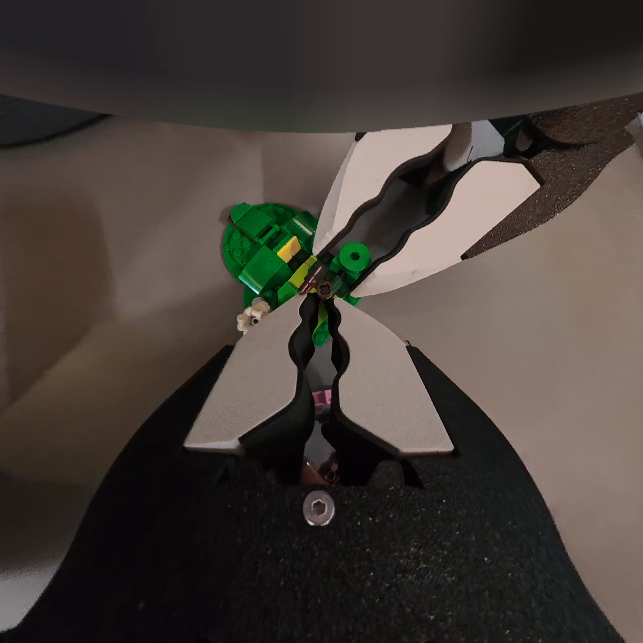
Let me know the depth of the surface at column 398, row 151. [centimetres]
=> approximately 12.0 cm
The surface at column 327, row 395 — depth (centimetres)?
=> approximately 15.4 cm
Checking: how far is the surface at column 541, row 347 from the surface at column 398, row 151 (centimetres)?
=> approximately 15.9 cm
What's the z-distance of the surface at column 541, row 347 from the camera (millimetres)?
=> approximately 181 mm
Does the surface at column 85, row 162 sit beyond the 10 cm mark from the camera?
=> yep
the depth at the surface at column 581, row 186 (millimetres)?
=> approximately 111 mm
